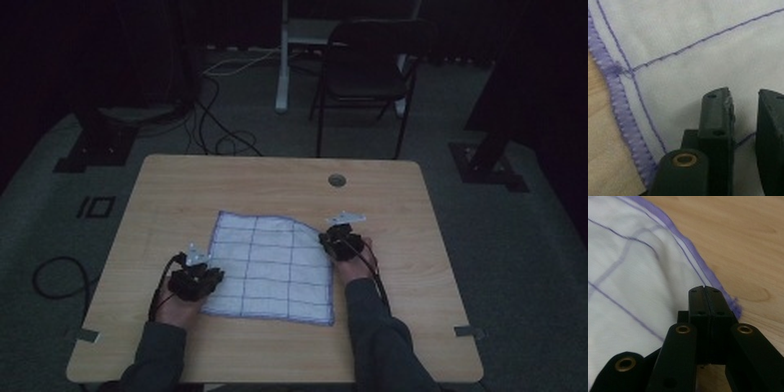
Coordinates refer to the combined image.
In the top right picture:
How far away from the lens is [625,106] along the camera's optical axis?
0.119 metres

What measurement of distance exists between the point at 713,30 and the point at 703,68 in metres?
0.021

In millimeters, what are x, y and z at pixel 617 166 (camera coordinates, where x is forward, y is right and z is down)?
(108, -24, 25)

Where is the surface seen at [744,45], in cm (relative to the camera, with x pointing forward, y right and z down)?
(13.1, 2.6, -2.4)

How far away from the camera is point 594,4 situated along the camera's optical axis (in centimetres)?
14.2

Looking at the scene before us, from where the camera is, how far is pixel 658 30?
135 millimetres

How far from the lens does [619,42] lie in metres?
0.132

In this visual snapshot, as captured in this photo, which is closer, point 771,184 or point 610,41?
point 771,184

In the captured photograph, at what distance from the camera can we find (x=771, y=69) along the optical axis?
0.125 m

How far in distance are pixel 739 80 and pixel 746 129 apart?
29 mm

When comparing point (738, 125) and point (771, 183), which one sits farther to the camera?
point (738, 125)

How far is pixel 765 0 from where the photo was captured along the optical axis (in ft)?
0.468

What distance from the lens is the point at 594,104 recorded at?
0.119 m

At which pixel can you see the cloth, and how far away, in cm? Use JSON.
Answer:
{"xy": [781, 18], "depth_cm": 13.8}

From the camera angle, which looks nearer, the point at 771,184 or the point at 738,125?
the point at 771,184

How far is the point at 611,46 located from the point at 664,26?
0.082 feet

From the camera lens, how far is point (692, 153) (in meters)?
0.072

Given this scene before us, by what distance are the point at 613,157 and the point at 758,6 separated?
0.096 metres
